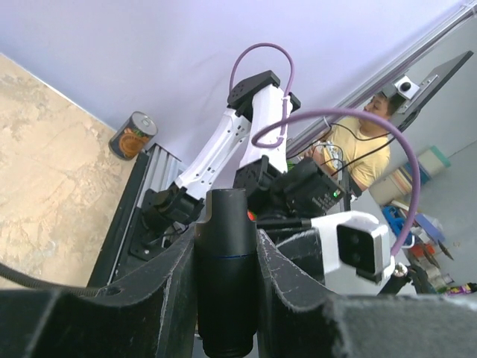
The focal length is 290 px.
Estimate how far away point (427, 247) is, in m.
2.339
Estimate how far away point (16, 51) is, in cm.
69.5
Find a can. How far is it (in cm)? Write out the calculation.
Pixel: (133, 134)
Opposite edges: (116, 155), (149, 117)
Size in the image = sqrt((149 - 116)**2 + (155 - 117)**2) = 50 px
Physical size ~ 12.8 cm
Distance from the camera = focal length * physical size / size in the image = 290 * 12.8 / 50 = 74.2 cm
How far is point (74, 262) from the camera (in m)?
0.504
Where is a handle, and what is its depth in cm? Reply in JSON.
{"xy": [225, 261], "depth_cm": 10.6}
